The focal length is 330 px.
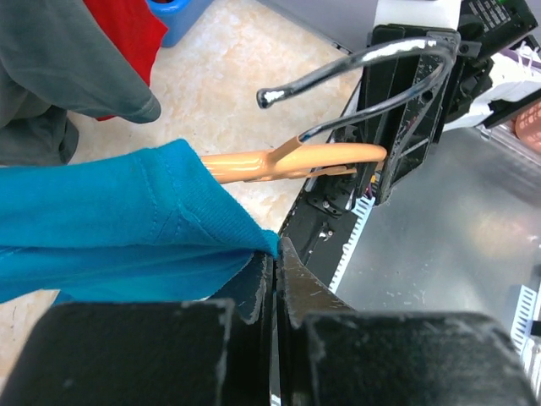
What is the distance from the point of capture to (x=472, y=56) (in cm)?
23.9

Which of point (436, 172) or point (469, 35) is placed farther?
point (436, 172)

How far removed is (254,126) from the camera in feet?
2.047

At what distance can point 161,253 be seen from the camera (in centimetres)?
14.5

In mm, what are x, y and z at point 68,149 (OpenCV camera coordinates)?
(-338, -89, 534)

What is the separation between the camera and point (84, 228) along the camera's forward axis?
13.0cm

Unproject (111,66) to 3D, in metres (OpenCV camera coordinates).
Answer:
(-0.129, -0.108, 0.257)

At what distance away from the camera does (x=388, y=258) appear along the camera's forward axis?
60.4cm

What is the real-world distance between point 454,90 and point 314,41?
52.4cm

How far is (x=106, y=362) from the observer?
0.031 metres

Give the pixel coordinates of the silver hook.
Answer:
(352, 62)

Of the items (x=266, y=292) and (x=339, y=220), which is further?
(x=339, y=220)

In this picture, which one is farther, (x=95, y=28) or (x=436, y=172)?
(x=436, y=172)

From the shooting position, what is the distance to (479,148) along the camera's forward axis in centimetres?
71.9

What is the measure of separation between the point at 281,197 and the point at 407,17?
390mm

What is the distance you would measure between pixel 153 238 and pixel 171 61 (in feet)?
1.935

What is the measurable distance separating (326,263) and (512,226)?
1.386 ft

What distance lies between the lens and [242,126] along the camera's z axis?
0.619m
